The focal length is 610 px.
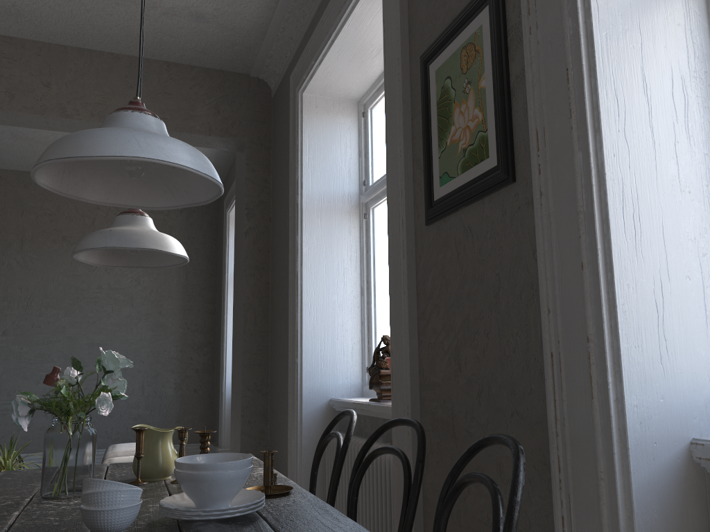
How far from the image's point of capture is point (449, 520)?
1862mm

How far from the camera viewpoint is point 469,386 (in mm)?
1788

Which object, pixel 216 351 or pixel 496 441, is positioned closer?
pixel 496 441

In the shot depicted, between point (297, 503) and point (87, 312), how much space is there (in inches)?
236

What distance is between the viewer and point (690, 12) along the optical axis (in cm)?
149

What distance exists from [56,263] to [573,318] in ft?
21.9

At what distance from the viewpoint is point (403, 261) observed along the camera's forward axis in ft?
7.17

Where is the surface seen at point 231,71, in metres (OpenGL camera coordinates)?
(-1.13, 1.46, -4.62)

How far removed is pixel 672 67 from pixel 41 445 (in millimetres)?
6898

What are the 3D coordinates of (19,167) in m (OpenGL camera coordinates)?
(-3.91, 1.07, -6.62)

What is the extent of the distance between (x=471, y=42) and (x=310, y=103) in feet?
6.97

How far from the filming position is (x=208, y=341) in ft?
23.5

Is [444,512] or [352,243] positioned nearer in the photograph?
[444,512]

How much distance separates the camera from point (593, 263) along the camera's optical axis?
129cm

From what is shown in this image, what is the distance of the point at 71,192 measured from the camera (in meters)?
1.38

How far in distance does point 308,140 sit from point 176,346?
4.13m

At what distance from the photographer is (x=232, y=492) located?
1.40 m

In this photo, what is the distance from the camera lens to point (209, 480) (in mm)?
1357

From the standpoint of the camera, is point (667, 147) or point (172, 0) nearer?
point (667, 147)

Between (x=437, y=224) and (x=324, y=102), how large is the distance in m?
2.11

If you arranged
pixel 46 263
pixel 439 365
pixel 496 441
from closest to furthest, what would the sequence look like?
pixel 496 441, pixel 439 365, pixel 46 263

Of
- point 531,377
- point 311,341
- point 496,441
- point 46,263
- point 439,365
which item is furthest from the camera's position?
point 46,263

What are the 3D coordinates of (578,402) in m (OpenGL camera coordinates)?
(0.42, -0.29, -1.31)
